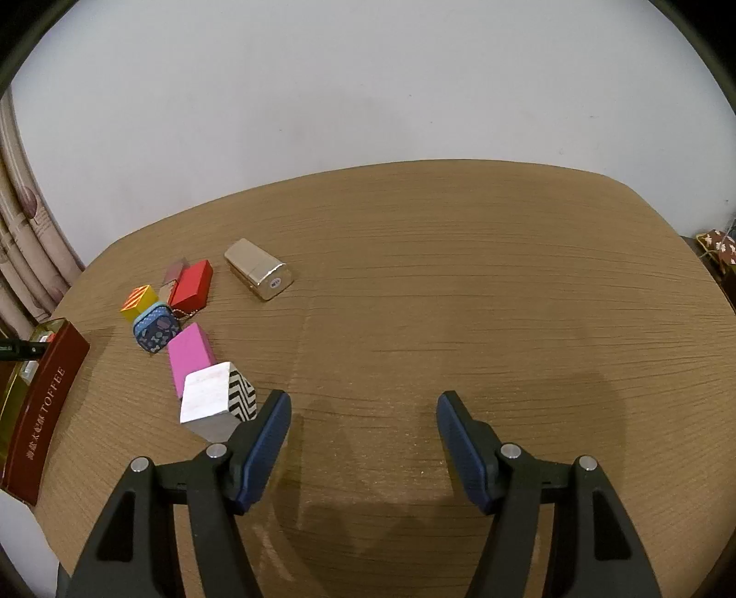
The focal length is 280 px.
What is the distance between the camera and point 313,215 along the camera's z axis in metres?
0.30

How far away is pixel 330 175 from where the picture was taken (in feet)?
1.27

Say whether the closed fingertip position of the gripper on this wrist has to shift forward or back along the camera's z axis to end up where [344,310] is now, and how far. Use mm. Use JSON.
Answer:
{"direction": "forward", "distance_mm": 60}

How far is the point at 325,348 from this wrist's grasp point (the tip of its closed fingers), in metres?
0.05

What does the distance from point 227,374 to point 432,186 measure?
0.948 ft

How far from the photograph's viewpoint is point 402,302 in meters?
0.18

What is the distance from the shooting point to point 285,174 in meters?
0.41

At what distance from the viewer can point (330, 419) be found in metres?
0.14

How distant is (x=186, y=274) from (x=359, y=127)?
306mm

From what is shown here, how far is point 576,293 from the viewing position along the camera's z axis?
16.0 centimetres

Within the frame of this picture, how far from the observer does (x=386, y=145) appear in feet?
1.19

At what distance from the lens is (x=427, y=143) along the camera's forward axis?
350mm

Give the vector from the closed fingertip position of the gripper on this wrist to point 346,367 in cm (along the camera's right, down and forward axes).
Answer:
(-1.0, -0.8, 3.0)

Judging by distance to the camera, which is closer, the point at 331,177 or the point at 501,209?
the point at 501,209

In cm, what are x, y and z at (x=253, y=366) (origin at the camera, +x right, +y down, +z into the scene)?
(-7.0, 3.2, 17.2)

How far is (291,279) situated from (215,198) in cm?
38.0

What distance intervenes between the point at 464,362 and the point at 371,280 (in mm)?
92

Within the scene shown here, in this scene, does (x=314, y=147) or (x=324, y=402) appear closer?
(x=324, y=402)

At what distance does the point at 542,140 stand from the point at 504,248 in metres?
0.28

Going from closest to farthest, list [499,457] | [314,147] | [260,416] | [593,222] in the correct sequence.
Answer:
[499,457] < [260,416] < [593,222] < [314,147]

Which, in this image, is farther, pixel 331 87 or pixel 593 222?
pixel 331 87

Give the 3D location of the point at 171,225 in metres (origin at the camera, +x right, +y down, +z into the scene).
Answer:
(-0.369, -0.177, 0.438)

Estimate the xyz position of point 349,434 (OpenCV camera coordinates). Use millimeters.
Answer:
(-6, 58, 132)

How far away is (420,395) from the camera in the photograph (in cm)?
14.0

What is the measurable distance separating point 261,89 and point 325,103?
10.4 centimetres

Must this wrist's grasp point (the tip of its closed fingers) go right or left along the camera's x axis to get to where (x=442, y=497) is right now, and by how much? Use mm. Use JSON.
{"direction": "right", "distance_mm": 34}

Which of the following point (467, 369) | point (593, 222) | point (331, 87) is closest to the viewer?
point (467, 369)
